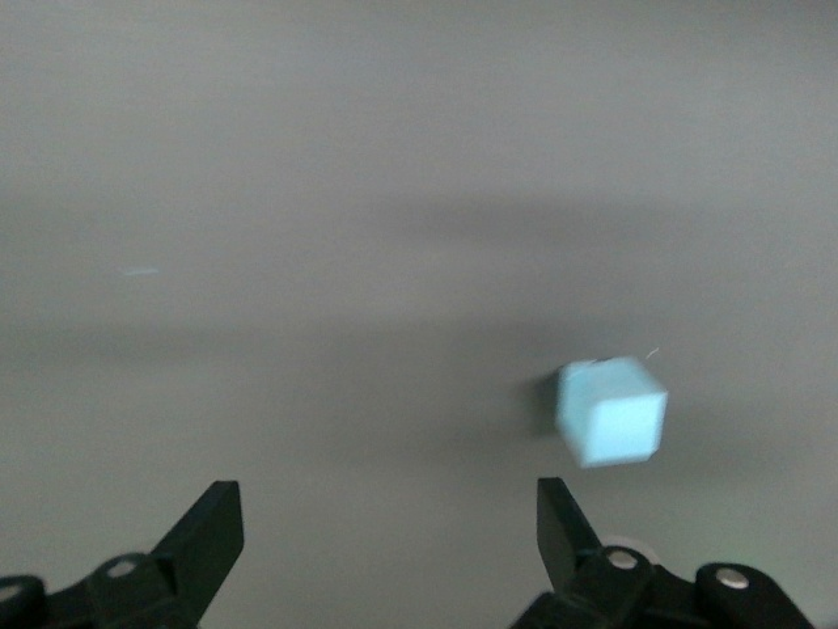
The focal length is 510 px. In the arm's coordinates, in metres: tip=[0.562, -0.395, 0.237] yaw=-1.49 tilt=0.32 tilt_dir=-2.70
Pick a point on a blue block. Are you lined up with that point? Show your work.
Blue block: pixel (612, 405)
Where the gripper would land: (371, 283)
Gap right in the picture ≈ 0.176 m
Gap up in the picture ≈ -0.090 m
Picture right, in the arm's axes = (cos(yaw), sin(yaw)) = (cos(-1.49), sin(-1.49)) = (0.081, -0.997)
Picture up, in the arm's axes = (-sin(yaw), cos(yaw)) = (0.997, 0.081)
Move = gap right × picture right + gap up × picture up = 0.176 × (0.081, -0.997) + (-0.090) × (0.997, 0.081) = (-0.075, -0.183) m
New position = tip + move = (0.562, -0.395) + (-0.075, -0.183) = (0.487, -0.578) m
Distance to move = √((-0.075)² + (-0.183)²) = 0.198 m
Lined up (within 0.02 m)? 0.198 ≥ 0.02, so no
